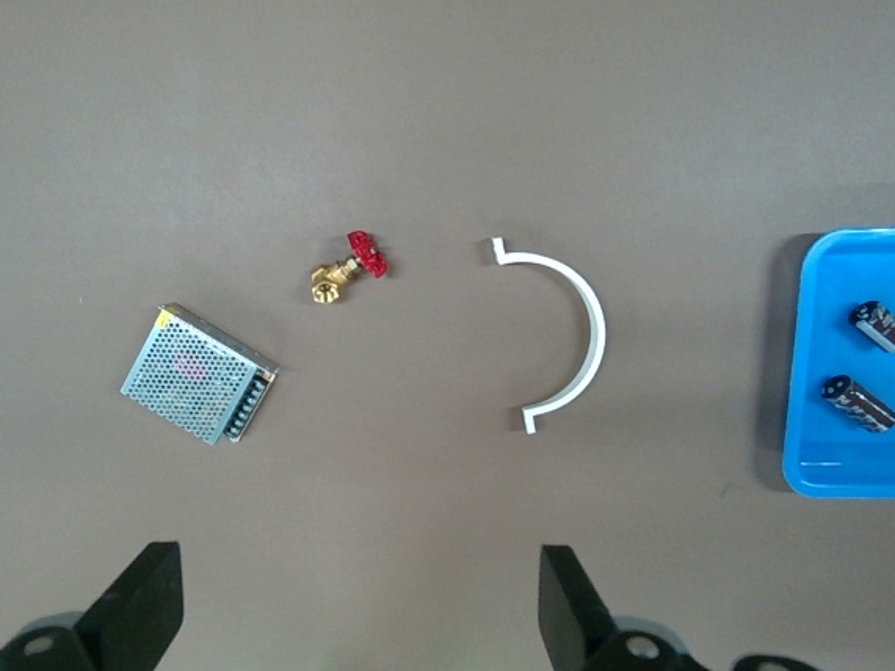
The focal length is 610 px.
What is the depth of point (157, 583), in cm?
13.6
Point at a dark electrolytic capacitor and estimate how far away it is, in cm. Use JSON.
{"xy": [840, 389], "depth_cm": 59.1}
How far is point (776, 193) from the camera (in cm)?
58.1
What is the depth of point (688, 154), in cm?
57.9
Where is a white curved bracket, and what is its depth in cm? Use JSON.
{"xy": [597, 322], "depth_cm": 58.9}
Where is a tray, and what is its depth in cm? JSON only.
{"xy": [834, 460], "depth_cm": 62.2}
